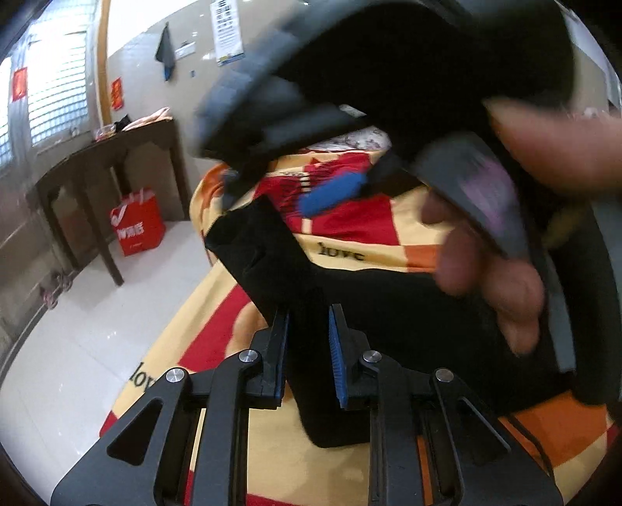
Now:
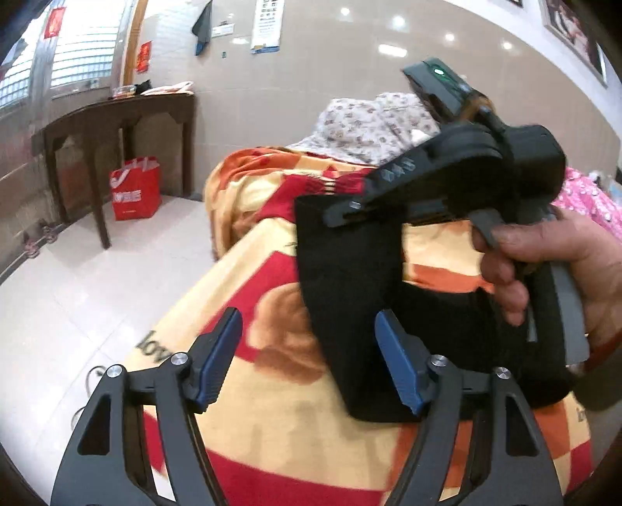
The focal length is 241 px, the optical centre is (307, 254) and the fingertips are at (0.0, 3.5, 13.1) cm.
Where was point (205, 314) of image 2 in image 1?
[186, 340]
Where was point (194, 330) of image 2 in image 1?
[177, 357]
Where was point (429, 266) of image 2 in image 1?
[424, 245]
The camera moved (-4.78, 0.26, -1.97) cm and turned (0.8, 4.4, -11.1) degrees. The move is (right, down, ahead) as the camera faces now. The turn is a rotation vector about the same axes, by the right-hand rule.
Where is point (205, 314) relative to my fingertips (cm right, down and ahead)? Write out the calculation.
Match in image 1: (186, 340)
Lens distortion: too large to triangulate
Estimated depth ≈ 20.4 cm
Right of the camera ≈ -9.5 cm
Down from the camera ≈ 5.6 cm
From the fingertips = (right, down, depth) − fingertips = (-9.5, 5.6, 20.4) − (0.0, 3.5, 13.1) = (-9.5, 2.1, 7.3) cm
Would closing now pinch that exact spot? no
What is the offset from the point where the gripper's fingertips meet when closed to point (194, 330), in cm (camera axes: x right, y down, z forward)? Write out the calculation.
Match in image 1: (177, 357)
Lens distortion: too large to triangulate
Estimated depth ≈ 18.8 cm
Right of the camera ≈ -10.0 cm
Down from the camera ≈ 6.7 cm
From the fingertips = (right, down, depth) − fingertips = (-10.0, 6.7, 18.8) − (0.0, 3.5, 13.1) = (-10.0, 3.2, 5.7) cm
Would closing now pinch that exact spot? no
